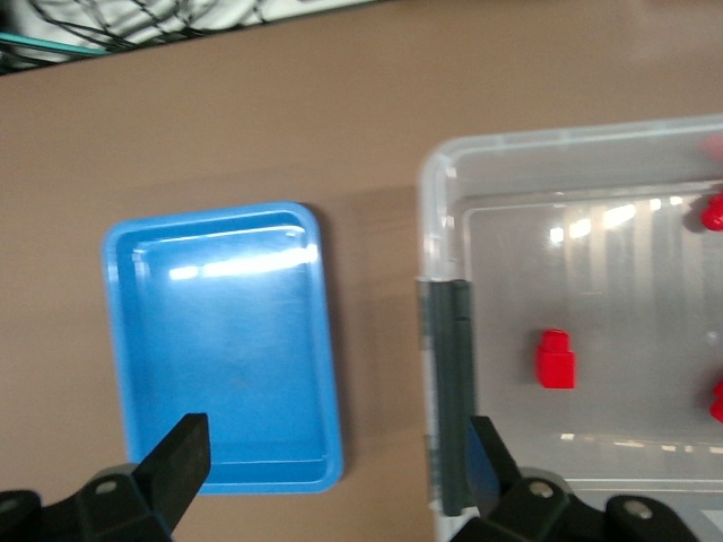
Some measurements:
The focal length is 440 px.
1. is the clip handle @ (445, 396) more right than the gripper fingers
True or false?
true
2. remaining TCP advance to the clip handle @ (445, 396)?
Around 16.1 centimetres to go.
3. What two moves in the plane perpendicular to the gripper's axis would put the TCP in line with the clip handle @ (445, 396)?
It's 7.0 centimetres right and 4.3 centimetres down.
